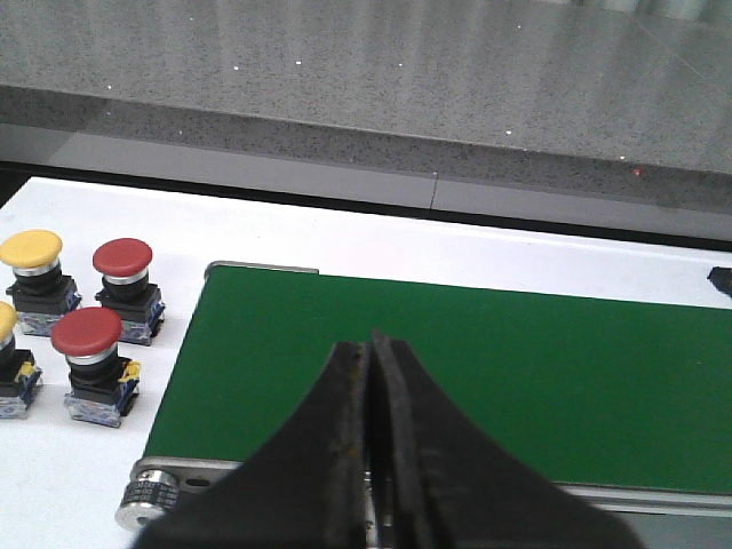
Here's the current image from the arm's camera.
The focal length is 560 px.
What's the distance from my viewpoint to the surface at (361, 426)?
around 8.7 cm
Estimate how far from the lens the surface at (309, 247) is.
around 53.7 cm
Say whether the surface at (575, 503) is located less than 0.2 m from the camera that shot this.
yep
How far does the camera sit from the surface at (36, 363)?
around 39.7 cm
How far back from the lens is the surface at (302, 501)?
around 6.0 cm
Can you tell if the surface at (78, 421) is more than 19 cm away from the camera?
yep
